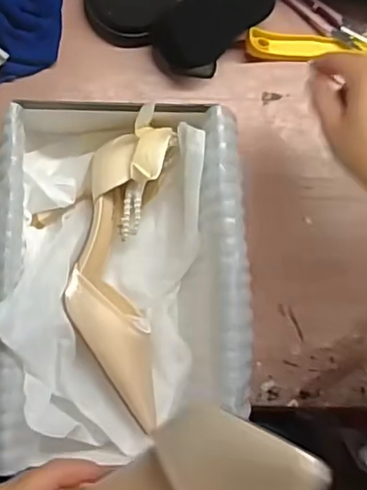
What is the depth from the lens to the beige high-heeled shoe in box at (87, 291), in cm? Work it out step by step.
Opposite edges: (153, 103), (130, 412)
Physical size across the view: about 27.0 cm
Size in pixels = sqrt((153 - 130)^2 + (412 - 103)^2) = 310 px
Focal length: about 580 px
Depth = focal length * physical size / size in pixels = 580 * 27.0 / 310 = 50.5 cm
